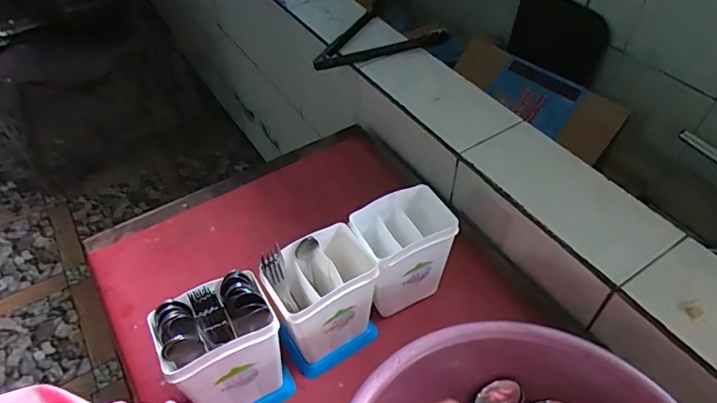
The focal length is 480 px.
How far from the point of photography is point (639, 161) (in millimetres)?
1527

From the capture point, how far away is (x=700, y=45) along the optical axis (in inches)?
55.20

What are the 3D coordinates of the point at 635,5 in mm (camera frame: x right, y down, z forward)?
(872, -616, 1518)

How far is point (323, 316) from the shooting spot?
56.1cm

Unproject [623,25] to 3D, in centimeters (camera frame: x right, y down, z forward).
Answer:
(86.4, -57.5, 157.7)

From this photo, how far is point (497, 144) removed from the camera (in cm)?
81.0

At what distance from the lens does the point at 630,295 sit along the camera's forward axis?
60.5 centimetres

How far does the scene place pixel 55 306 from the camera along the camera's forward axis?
4.826 feet

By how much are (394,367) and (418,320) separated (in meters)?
0.178

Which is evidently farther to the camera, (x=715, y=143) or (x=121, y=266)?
(x=715, y=143)

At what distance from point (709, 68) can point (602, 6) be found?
392mm

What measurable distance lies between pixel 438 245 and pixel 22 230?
1.639m

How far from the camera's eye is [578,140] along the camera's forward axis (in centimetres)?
144.1

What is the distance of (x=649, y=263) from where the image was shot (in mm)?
638

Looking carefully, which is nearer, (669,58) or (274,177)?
(274,177)

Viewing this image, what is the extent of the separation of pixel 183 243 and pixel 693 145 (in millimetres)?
1434

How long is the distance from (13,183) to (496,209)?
1786mm

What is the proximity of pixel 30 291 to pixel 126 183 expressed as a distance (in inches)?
19.11

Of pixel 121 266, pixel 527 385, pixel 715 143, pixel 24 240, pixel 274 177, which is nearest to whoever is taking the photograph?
pixel 527 385

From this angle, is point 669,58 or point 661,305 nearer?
point 661,305

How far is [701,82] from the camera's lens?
55.58 inches

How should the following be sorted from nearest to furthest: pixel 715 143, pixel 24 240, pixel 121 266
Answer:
pixel 121 266 → pixel 715 143 → pixel 24 240

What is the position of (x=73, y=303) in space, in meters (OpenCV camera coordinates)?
(-0.870, 0.311, 1.476)
